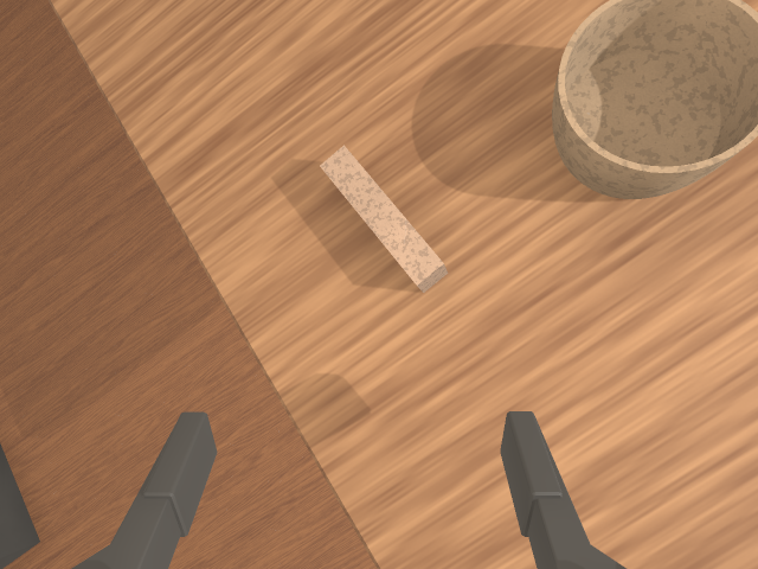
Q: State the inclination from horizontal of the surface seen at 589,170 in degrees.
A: 87
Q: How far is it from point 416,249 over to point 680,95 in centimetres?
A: 10.9
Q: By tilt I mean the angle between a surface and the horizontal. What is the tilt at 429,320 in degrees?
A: 0
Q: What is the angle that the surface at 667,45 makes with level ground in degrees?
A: 81
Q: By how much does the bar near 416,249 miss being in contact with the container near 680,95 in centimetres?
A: 5.6
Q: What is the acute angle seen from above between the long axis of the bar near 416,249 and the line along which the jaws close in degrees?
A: 52
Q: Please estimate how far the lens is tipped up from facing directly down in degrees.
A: 15
